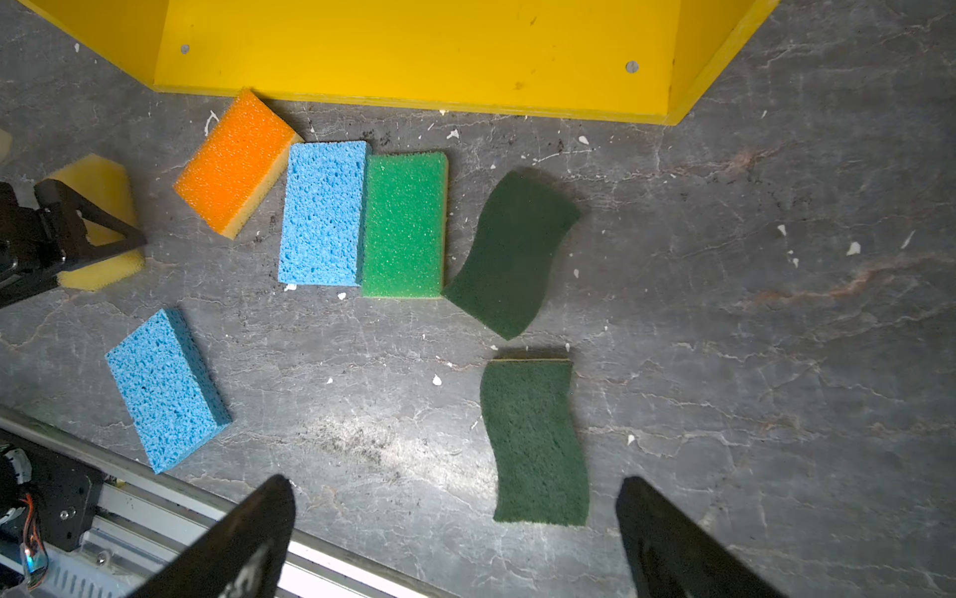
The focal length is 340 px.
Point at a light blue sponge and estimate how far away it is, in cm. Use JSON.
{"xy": [174, 403], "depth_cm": 30.7}
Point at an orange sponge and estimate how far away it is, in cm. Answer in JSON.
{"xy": [237, 165], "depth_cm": 31.1}
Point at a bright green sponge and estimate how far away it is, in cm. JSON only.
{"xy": [406, 179], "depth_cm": 28.1}
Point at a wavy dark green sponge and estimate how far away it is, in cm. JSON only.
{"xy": [526, 414], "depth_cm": 25.1}
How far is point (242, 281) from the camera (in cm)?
32.2
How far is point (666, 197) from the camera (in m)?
0.267
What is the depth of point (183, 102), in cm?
34.9
